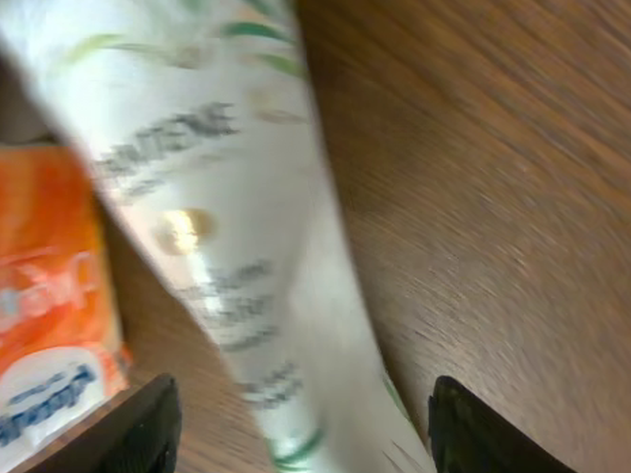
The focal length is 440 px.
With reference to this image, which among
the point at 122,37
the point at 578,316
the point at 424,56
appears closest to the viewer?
the point at 122,37

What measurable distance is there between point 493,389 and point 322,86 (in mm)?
109

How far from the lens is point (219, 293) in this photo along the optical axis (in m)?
0.083

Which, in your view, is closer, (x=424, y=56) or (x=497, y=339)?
(x=424, y=56)

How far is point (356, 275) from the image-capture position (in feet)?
0.422

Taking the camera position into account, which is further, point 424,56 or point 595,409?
point 595,409

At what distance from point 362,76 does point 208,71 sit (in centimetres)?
5.2

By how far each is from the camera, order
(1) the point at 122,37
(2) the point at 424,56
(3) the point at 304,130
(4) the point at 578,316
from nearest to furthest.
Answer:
1. (1) the point at 122,37
2. (3) the point at 304,130
3. (2) the point at 424,56
4. (4) the point at 578,316

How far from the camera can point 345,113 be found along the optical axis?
11.8 cm

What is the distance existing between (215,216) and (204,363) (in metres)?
0.077

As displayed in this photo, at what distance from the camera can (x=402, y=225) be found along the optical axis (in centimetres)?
12.8

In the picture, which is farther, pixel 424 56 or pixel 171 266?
pixel 424 56

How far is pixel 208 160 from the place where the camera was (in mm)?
77

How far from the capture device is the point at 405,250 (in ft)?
0.427

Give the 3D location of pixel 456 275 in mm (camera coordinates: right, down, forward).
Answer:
(42, 12, 132)

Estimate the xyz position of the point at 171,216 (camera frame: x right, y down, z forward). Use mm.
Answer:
(-25, -4, 77)

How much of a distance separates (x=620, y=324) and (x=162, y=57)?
14.8 cm

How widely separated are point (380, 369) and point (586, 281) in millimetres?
67

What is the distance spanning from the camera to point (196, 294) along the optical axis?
0.082 meters

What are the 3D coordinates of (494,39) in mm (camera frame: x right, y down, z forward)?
(46, -51, 114)

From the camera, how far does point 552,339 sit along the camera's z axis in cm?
13.9

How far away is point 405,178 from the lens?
0.124 m

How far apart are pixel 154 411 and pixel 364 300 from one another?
0.235 ft
